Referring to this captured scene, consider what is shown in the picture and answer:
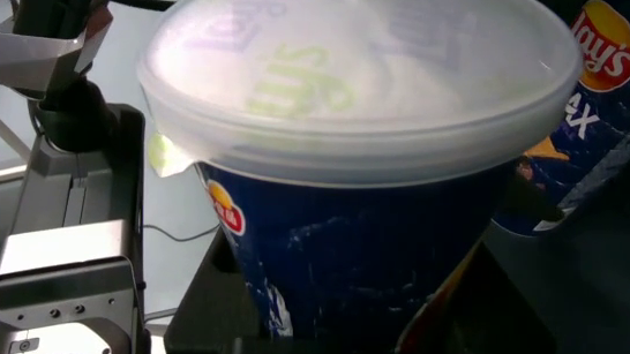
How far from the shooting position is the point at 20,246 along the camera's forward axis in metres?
0.425

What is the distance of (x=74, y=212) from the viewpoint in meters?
0.454

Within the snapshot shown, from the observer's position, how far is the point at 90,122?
48.1 cm

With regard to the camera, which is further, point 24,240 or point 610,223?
point 24,240

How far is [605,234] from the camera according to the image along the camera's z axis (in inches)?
12.39

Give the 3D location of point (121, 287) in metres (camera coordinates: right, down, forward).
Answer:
(-0.222, 0.127, 0.428)

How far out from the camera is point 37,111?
0.447 meters

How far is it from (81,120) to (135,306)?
9.61 inches

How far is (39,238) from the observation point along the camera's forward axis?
433mm

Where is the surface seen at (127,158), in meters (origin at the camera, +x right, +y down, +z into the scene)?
(-0.256, -0.025, 0.508)

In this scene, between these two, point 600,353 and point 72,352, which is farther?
point 72,352

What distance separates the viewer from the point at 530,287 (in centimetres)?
29.2

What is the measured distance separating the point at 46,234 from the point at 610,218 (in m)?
0.577

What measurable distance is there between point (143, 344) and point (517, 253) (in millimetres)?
383

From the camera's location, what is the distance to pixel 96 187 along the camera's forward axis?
0.476 meters

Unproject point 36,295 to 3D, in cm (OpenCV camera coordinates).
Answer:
(-31.1, 13.3, 41.2)

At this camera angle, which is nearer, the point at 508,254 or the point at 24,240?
the point at 508,254

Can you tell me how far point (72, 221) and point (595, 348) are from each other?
52.4cm

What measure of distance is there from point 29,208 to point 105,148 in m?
0.116

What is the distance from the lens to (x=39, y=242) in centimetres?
42.9

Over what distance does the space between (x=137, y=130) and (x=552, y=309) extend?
52.6cm
